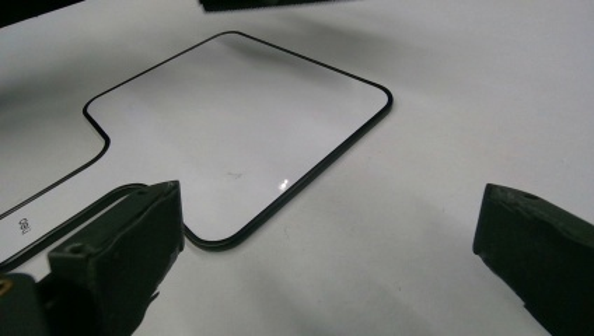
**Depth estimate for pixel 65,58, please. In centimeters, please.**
Maybe 33.4 centimeters.

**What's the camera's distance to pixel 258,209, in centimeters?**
About 16.1 centimeters.

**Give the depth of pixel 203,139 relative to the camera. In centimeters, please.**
Looks like 20.4 centimeters.

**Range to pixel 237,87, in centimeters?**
24.1 centimeters.

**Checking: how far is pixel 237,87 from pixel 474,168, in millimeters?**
Somewhere around 175 millimeters.

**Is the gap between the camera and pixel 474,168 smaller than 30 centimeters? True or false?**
true

